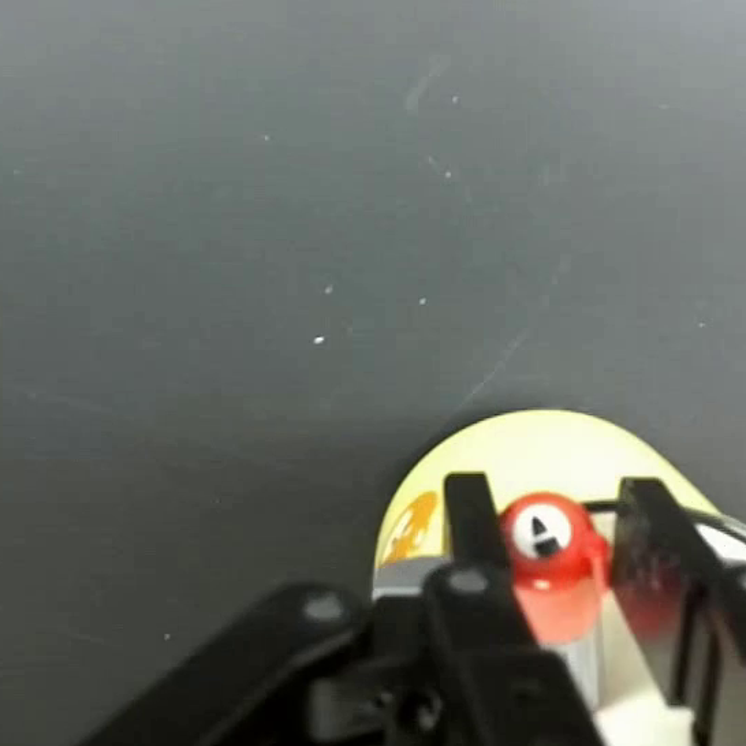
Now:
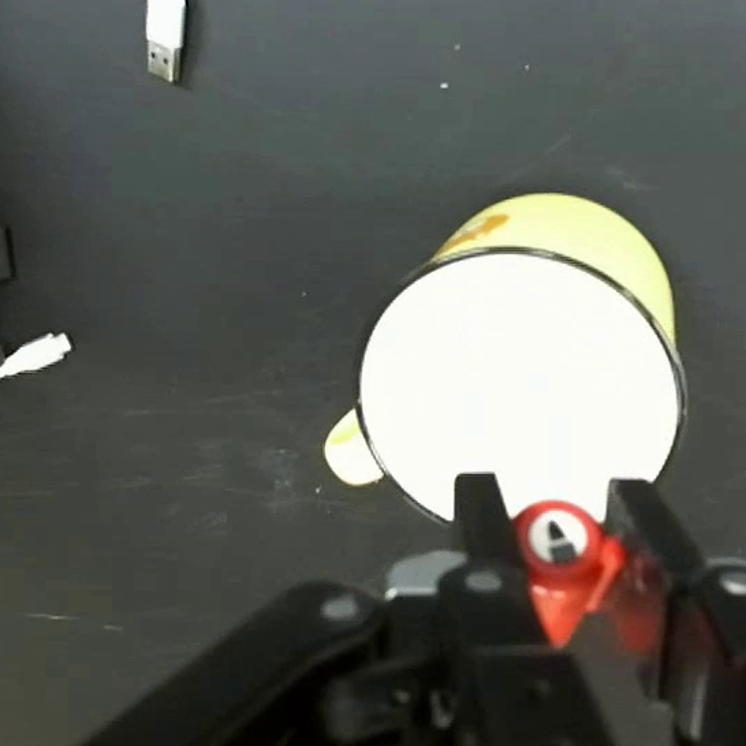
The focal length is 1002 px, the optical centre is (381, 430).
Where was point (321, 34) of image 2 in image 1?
[144, 299]
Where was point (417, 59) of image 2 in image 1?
[280, 311]
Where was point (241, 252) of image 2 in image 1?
[69, 597]
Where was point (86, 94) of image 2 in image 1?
out of view
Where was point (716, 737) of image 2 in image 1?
on the gripper
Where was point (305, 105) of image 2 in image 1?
[134, 392]
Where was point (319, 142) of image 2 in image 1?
[161, 436]
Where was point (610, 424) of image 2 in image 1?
out of view
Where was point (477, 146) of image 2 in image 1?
[377, 405]
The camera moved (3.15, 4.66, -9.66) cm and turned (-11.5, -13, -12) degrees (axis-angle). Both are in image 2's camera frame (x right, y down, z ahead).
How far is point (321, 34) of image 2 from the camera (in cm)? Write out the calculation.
In image 1: (144, 299)
Lens distortion: small
With the camera's turn undone = (144, 299) rotated by (11.5, 13, 12) degrees = (423, 68)
Disparity in x = 423 - 321 = 102 px
Pixels from centre = 423 - 381 = 42 px
Depth = (focal length * move right - pixels from centre * move ahead) / disparity = (1002 * 3.15 - 42 * (-9.66)) / 102 = (3156.3 - (-405.72)) / 102 = 3562.02 / 102 = 34.9 cm
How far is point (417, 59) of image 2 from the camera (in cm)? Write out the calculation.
In image 1: (280, 311)
Lens distortion: small
With the camera's turn undone = (280, 311) rotated by (11.5, 13, 12) degrees = (559, 103)
Disparity in x = 559 - 417 = 142 px
Pixels from centre = 559 - 381 = 178 px
Depth = (focal length * move right - pixels from centre * move ahead) / disparity = (1002 * 3.15 - 178 * (-9.66)) / 142 = (3156.3 - (-1719.48)) / 142 = 4875.78 / 142 = 34.3 cm
